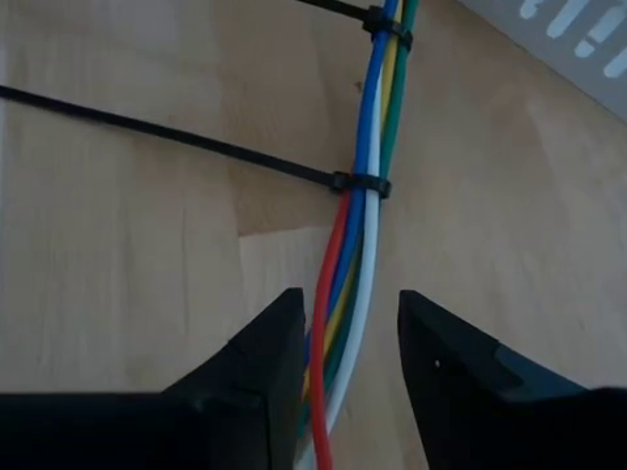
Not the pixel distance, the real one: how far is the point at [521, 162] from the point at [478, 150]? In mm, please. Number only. 19
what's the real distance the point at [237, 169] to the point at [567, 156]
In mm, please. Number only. 144
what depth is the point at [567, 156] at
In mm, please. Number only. 188
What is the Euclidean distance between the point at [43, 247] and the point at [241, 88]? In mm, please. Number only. 103
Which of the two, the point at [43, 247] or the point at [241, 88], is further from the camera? point at [241, 88]
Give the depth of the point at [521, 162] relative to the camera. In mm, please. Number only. 186
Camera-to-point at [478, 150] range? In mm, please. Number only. 187
